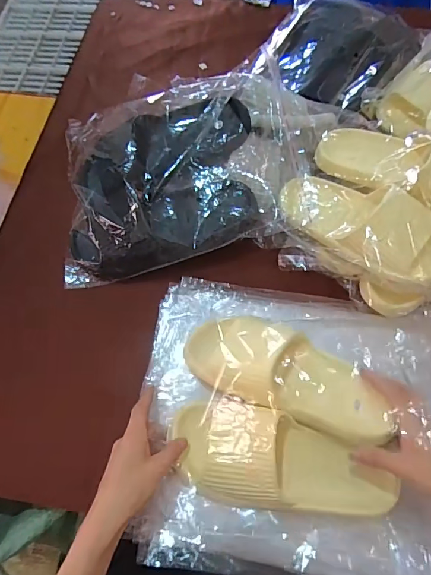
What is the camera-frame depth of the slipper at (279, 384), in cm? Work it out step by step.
Edge pixels: (186, 341), (396, 427)
True size across the view ≈ 27.0 cm
Size in pixels = √((396 − 186)² + (427 − 341)²) = 227 px
Focal length ≈ 390 px
Depth = focal length × true size / size in pixels = 390 × 27.0 / 227 = 46.4 cm
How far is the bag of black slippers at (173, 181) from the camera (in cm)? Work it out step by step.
Edge pixels: (267, 79), (66, 287)
True size across the view ≈ 42.7 cm
Size in pixels = √((267 − 66)² + (287 − 79)²) = 289 px
Depth = focal length × true size / size in pixels = 390 × 42.7 / 289 = 57.6 cm
